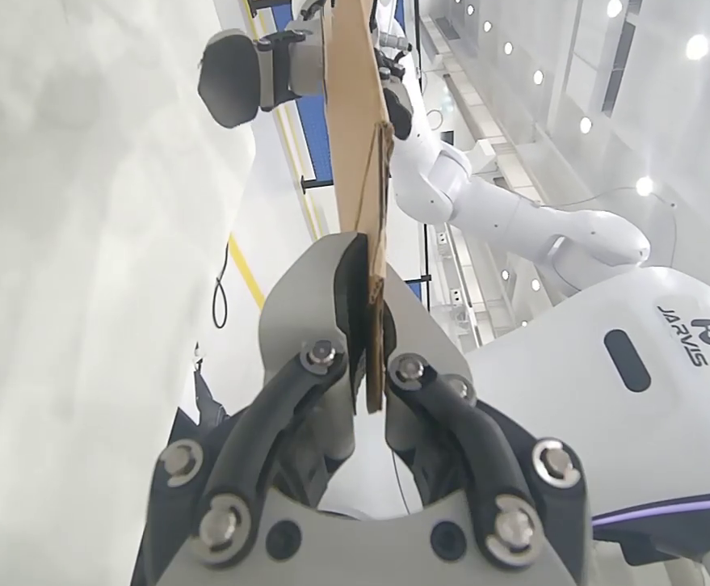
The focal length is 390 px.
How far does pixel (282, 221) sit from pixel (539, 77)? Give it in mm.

About 4724 mm

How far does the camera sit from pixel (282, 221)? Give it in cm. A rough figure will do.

About 288 cm

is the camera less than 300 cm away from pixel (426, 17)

No

